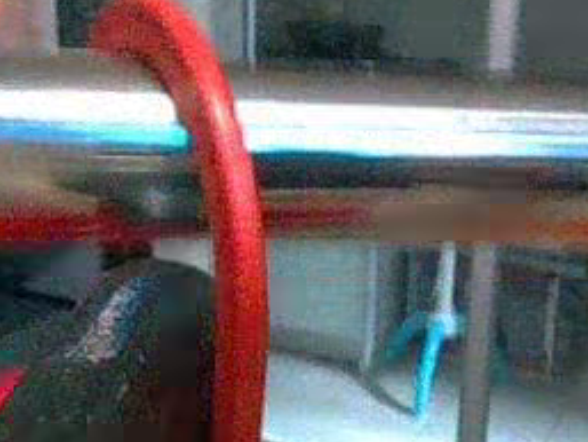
Is it more than 0.2 m from the camera to pixel x=204, y=133? No
Now find how far pixel x=154, y=152 is from pixel x=360, y=115. 0.024 m
I want to know how far pixel x=449, y=131 is from the camera. 0.112 m
Let me know the depth of pixel x=239, y=401. 0.087 m
How far is pixel x=76, y=358 from me, looking through this camera? 0.078 m
Give me the depth of pixel x=360, y=115. 0.111 m
